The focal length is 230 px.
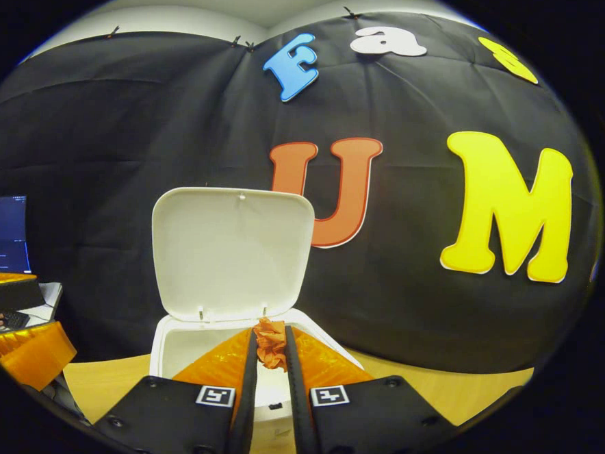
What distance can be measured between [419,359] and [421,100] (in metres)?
0.734

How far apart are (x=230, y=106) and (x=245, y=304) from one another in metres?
0.865

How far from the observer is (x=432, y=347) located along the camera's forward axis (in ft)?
1.271

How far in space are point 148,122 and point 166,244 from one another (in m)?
0.751

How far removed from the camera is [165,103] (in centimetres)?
60.2

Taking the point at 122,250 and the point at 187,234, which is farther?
the point at 122,250

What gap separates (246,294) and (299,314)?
0.102m

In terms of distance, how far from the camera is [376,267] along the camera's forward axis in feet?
1.556

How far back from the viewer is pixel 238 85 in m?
0.731

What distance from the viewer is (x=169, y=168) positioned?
0.648 m

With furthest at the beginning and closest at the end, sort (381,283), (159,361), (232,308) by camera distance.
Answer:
(381,283) → (232,308) → (159,361)

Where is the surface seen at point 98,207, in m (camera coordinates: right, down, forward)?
(-0.812, -0.098, 0.586)

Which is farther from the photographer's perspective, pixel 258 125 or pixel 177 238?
pixel 258 125

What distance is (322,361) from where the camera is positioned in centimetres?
9.7

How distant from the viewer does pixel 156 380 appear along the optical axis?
0.052 metres

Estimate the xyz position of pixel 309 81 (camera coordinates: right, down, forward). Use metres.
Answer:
(0.045, -0.549, 0.576)

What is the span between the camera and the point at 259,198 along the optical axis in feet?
0.830

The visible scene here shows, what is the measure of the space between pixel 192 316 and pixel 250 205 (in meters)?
0.198

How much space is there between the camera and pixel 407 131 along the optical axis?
0.429 meters

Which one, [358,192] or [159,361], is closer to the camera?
[159,361]

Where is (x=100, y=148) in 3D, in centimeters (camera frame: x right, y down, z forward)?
(-79.5, -37.6, 53.1)

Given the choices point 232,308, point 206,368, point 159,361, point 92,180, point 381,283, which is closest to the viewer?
point 206,368
